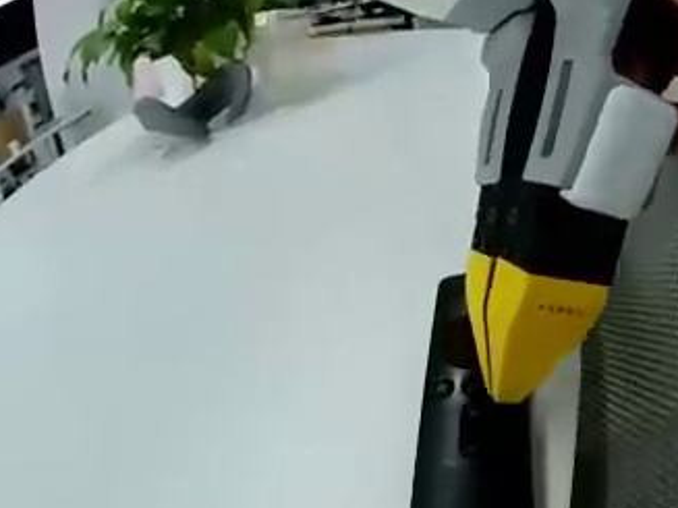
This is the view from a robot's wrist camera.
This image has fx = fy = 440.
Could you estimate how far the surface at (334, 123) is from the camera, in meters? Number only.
0.49
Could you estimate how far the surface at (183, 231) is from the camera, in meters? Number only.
0.34
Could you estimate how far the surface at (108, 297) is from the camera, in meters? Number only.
0.29
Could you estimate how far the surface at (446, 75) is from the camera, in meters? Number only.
0.63
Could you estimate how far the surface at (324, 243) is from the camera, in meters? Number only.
0.27
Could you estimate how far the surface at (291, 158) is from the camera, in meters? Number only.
0.42
